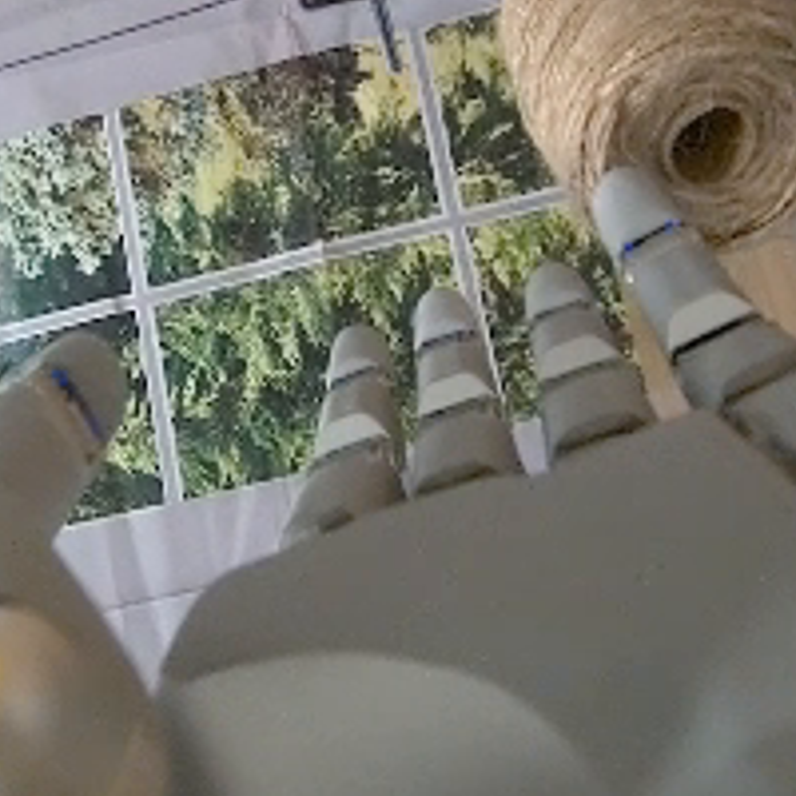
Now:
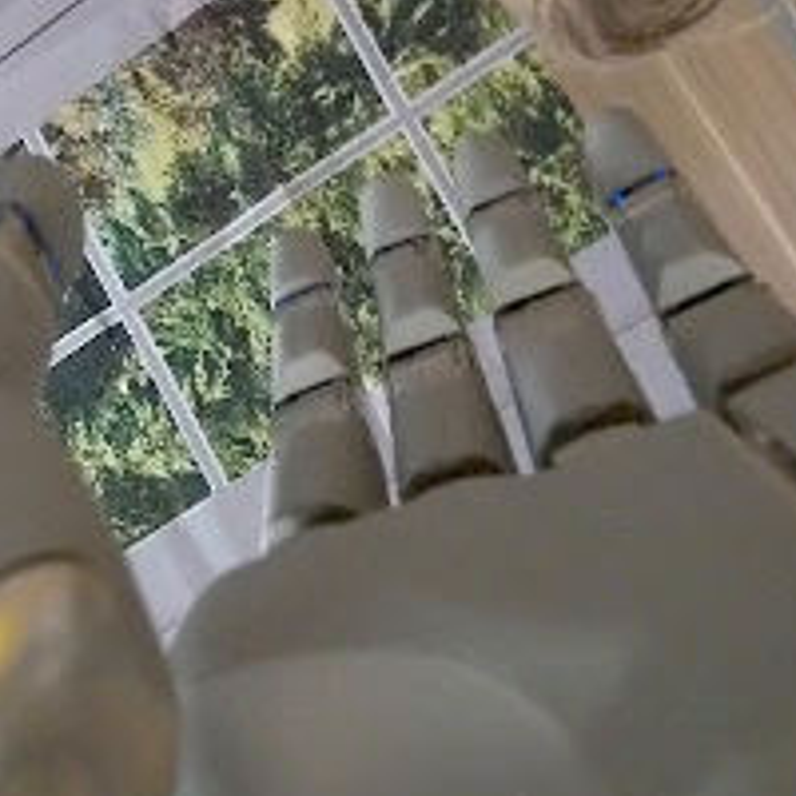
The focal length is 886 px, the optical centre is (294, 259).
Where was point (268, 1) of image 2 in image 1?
[361, 72]
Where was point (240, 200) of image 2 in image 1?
[279, 242]
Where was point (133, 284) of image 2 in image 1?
[156, 282]
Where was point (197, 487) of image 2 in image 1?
[153, 491]
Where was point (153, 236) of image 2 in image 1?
[188, 245]
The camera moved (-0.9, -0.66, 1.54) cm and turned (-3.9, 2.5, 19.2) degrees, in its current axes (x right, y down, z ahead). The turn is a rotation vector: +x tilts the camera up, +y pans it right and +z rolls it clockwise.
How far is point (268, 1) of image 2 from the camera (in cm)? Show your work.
In image 1: (361, 72)
Lens distortion: small, but non-square pixels can throw off triangulation
Depth ~ 53.3 cm
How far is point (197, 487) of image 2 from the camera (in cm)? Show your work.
In image 1: (153, 491)
Lens distortion: small, but non-square pixels can throw off triangulation
Depth ~ 52.8 cm
